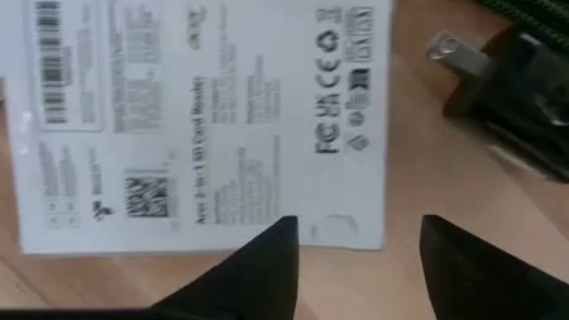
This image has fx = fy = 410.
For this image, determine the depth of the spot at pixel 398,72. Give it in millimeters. 141 millimeters.
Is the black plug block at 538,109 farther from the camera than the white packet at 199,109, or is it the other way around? The white packet.
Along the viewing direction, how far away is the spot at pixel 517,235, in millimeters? 141 millimeters.
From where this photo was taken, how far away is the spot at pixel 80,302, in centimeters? 17.1 centimeters.
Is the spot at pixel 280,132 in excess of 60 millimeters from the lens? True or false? True.
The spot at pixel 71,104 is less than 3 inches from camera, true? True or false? False.
